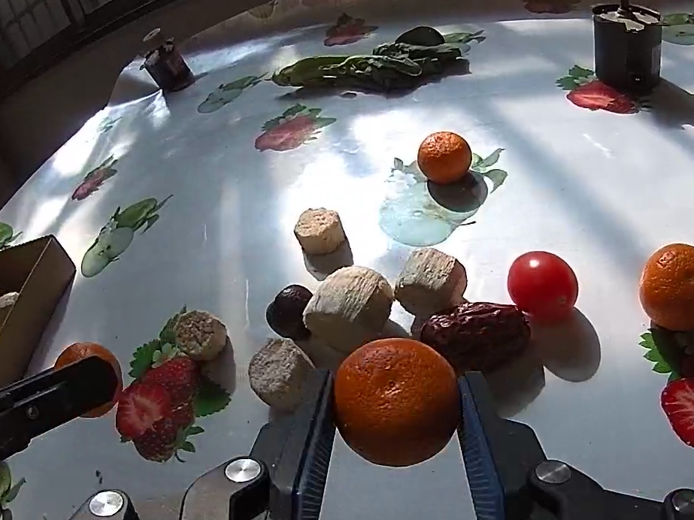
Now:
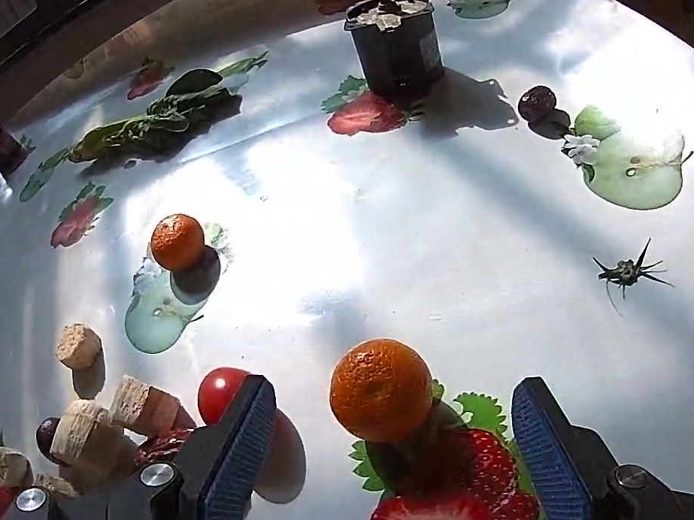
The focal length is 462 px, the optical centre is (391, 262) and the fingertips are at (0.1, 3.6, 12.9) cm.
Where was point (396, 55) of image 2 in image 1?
[631, 55]
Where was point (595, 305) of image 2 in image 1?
out of view
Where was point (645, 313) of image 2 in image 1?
out of view
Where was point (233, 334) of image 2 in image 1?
[509, 240]
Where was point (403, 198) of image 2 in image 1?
[649, 164]
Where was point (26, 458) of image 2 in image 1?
[226, 330]
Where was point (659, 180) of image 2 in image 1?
out of view
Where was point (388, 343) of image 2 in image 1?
[690, 247]
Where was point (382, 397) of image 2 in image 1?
out of view
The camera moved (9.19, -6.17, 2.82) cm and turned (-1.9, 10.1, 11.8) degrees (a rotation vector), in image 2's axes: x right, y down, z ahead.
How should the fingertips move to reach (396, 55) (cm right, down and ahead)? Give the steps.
Same point in image 1: (631, 55)
Lens distortion: too large to triangulate
Depth by eye ≈ 28.4 cm
Right of the camera ≈ 0.3 cm
Down from the camera ≈ -13.7 cm
Offset = (right, down, depth) - fingertips = (0.3, -13.7, 28.4) - (0.1, 3.6, 12.9) = (0.2, -17.3, 15.5) cm
Between the fingers? no
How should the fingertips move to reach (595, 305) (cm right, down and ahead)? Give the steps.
Same point in image 1: out of view, so can't triangulate
Depth by eye ≈ 17.4 cm
Right of the camera ≈ 8.3 cm
Down from the camera ≈ 1.7 cm
Offset = (right, down, depth) - fingertips = (8.3, 1.7, 17.4) - (0.1, 3.6, 12.9) = (8.2, -1.9, 4.5) cm
Between the fingers? no
